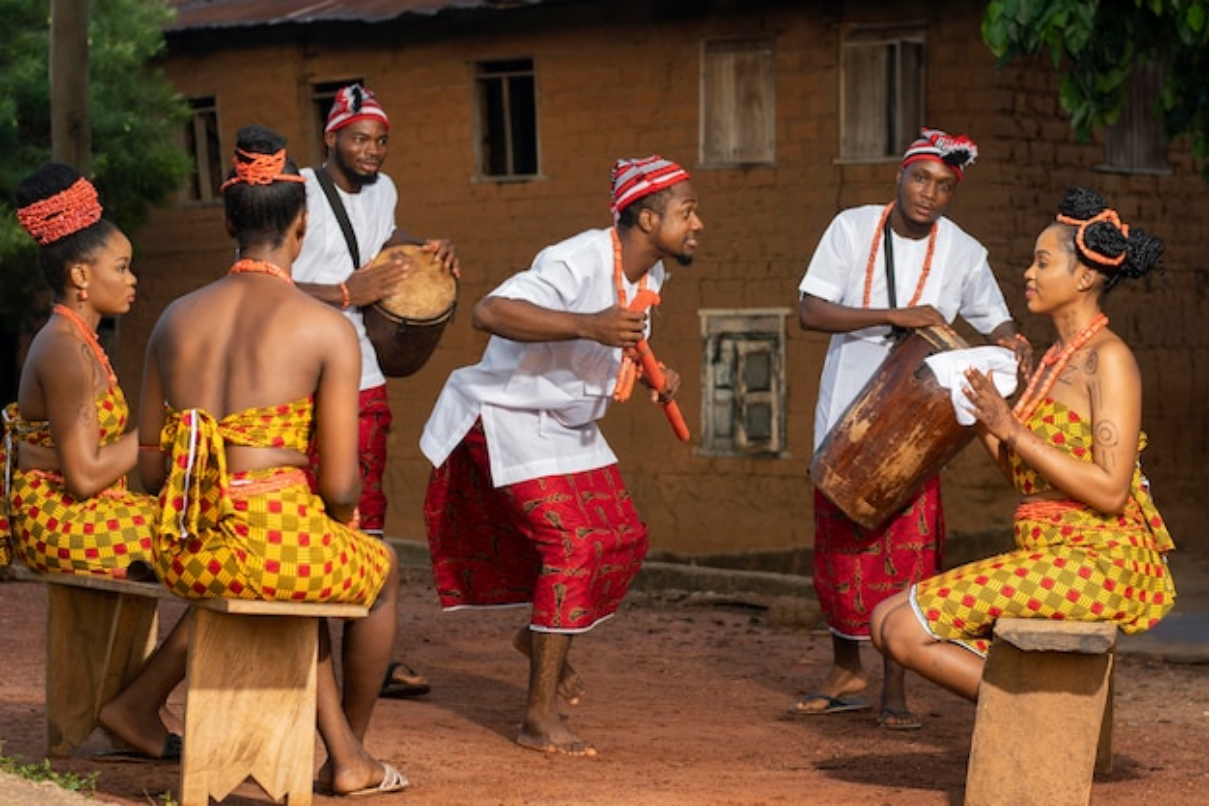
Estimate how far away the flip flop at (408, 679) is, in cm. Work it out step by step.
Endpoints: (381, 688), (431, 687)
Physical size ≈ 19.0 cm
Size in the image = sqrt((431 - 381)^2 + (688 - 687)^2) = 50 px
Focal length ≈ 2120 px
Depth = focal length * physical size / size in the image = 2120 * 19.0 / 50 = 805.6 cm
